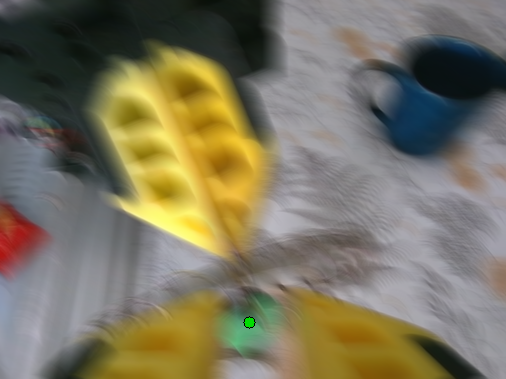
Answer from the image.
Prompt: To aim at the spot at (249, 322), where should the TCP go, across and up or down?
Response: 0.3 cm to the left; 1.9 cm down.

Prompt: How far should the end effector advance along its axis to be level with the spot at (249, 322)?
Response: 1.1 cm.

